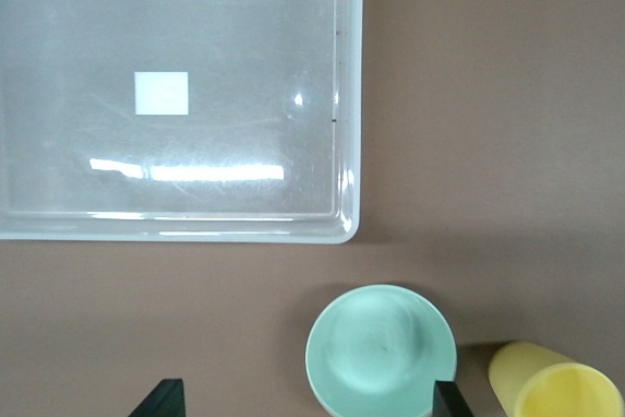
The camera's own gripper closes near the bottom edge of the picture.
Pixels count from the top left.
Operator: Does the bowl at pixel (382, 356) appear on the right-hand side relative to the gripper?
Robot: yep
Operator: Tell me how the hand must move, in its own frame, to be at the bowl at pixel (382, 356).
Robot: right 0.053 m / down 0.056 m / forward 0.213 m
